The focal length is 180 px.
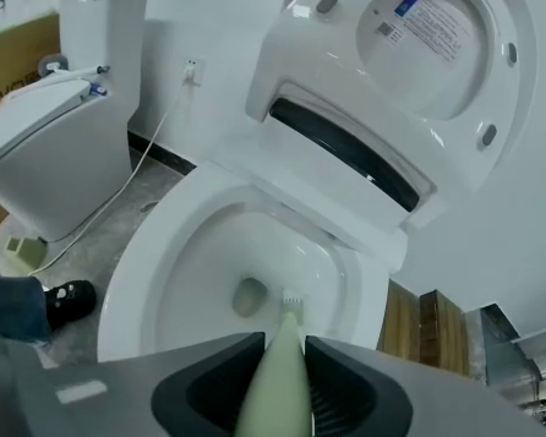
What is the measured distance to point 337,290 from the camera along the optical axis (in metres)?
0.34

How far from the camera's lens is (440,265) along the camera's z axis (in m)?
0.55

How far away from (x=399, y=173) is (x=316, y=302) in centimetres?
29.6

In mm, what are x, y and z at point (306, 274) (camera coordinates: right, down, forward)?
(76, 127, 398)

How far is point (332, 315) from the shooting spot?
297 millimetres

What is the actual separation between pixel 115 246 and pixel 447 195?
87.8cm

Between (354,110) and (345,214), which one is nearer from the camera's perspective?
(354,110)

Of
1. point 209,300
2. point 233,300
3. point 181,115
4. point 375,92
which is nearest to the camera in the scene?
point 375,92

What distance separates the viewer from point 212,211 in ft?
0.93

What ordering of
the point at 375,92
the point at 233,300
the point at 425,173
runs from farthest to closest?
the point at 233,300 > the point at 425,173 > the point at 375,92

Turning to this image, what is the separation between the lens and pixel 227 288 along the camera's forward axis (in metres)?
0.39

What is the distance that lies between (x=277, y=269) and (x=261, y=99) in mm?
348

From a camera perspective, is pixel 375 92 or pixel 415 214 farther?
pixel 415 214

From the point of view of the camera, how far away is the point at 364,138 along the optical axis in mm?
269

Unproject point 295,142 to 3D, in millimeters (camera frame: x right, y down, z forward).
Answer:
(35, -121, 285)

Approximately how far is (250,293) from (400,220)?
14.12 inches

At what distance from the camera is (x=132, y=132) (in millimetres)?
744

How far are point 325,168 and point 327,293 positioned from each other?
246 millimetres

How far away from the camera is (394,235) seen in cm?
30.7

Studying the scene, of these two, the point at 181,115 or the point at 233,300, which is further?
the point at 181,115

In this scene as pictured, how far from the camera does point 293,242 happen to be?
418 millimetres

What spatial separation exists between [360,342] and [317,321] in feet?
0.36

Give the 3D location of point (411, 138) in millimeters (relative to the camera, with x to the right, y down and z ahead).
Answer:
(198, -123, 221)
